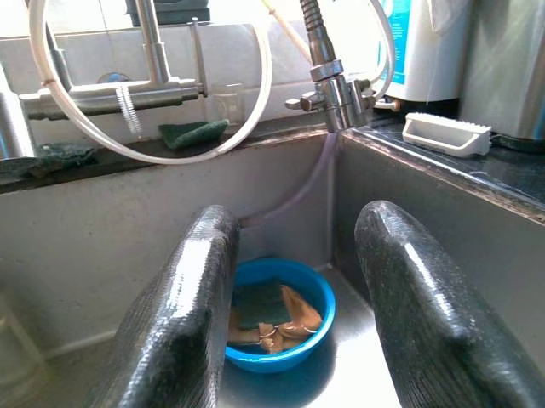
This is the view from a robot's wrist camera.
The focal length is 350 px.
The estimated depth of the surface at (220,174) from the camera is 15.8 inches.
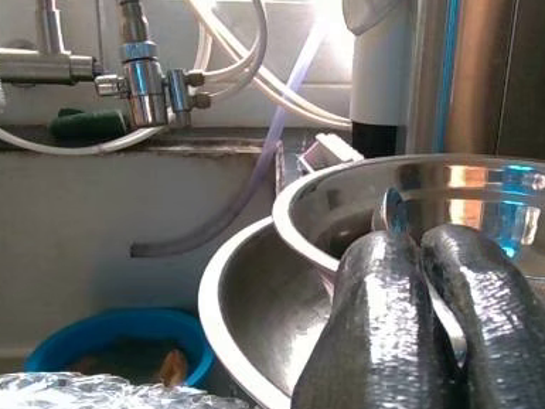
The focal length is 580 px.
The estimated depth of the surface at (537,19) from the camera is 11.8 inches.
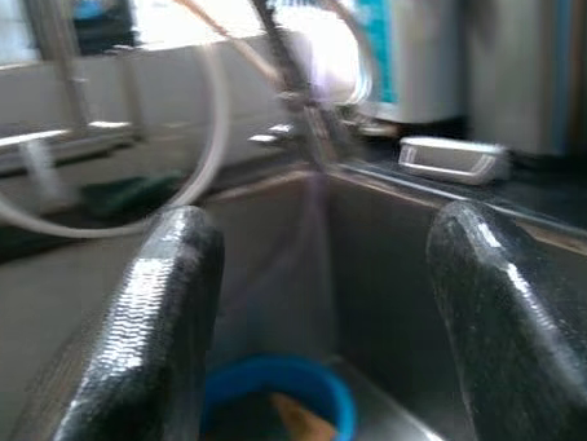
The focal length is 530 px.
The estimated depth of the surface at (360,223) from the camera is 17.8 inches.
